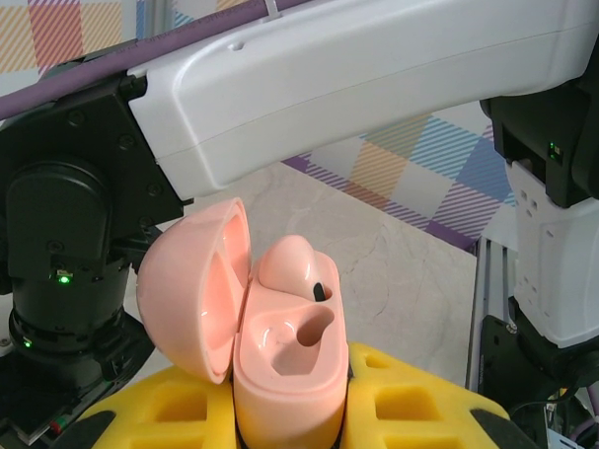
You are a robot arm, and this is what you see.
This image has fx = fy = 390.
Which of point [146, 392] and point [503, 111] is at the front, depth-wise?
point [146, 392]
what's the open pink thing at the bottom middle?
an earbud charging case
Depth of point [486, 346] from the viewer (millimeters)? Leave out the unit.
488
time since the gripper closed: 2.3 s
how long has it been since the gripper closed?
it's been 2.3 seconds since the gripper closed.
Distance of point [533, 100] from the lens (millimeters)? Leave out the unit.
200
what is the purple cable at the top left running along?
the white robot arm
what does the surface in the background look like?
pale and marbled, with colourful checks around it
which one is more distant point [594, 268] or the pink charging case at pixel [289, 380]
point [594, 268]
